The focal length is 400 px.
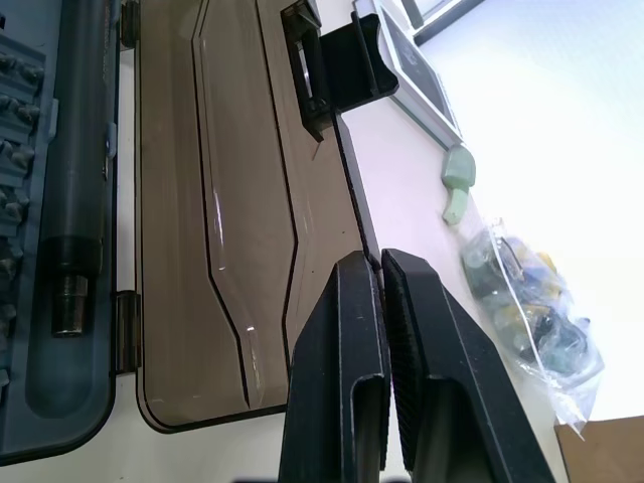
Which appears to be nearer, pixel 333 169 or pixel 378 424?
pixel 378 424

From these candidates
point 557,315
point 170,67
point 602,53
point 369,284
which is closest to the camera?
point 369,284

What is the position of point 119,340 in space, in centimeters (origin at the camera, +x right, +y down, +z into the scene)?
(-6.9, 3.3, 13.3)

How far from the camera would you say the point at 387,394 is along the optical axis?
62mm

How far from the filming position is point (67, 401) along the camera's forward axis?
0.12m

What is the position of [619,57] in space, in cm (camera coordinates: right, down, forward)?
(50.8, -31.7, 68.2)

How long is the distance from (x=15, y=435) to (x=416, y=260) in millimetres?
117

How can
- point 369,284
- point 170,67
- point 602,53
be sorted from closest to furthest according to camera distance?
point 369,284 → point 170,67 → point 602,53

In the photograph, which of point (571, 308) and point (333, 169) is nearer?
point (333, 169)

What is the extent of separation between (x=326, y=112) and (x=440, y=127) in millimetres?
518

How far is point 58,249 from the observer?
12.4cm

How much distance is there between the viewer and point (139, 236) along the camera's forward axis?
0.497 ft

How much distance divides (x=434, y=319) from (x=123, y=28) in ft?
0.64

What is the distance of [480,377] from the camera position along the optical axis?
0.06m

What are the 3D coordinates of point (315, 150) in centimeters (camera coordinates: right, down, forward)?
(-0.2, -2.8, 12.0)

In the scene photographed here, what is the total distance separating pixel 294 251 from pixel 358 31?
2.80 inches

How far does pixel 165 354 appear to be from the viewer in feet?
0.45

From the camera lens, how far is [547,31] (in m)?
0.77

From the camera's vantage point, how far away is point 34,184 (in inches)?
5.18

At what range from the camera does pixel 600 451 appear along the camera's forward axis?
1.526 feet

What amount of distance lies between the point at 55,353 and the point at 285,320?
0.07 metres

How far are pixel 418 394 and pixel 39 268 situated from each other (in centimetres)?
12.2

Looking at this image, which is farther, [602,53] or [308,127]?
[602,53]
